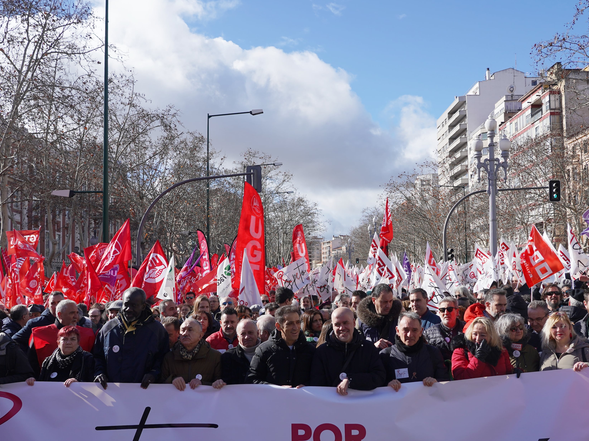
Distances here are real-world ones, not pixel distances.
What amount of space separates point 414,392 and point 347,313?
77cm

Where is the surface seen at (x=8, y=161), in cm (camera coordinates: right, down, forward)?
(-919, -190, 2195)

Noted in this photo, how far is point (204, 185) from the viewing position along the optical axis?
148 feet

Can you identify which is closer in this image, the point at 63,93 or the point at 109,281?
the point at 109,281

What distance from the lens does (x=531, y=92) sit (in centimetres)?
6528

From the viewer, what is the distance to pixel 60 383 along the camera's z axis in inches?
196

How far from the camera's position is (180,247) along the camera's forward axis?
5160 cm

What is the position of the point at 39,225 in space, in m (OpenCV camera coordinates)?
(-15.50, 0.33, 41.46)

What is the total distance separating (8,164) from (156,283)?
40.3 feet

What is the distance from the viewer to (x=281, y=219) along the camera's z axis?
217 ft

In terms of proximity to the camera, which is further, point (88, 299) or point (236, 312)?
point (88, 299)

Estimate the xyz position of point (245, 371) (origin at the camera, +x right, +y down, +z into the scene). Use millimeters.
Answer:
(-393, 1207, 5447)

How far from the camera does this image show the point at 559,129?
161 ft

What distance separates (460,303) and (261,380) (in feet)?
14.6

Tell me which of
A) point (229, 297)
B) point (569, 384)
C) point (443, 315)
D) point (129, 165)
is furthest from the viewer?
point (129, 165)

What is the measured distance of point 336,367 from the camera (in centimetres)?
497

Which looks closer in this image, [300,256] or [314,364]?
[314,364]

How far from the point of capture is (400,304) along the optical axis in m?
6.70

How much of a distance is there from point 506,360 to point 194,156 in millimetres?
33860

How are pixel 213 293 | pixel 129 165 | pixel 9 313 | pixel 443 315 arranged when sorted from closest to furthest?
pixel 443 315, pixel 9 313, pixel 213 293, pixel 129 165

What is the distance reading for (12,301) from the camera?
13718mm

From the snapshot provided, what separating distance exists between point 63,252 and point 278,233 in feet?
72.7

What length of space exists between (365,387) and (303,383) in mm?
501
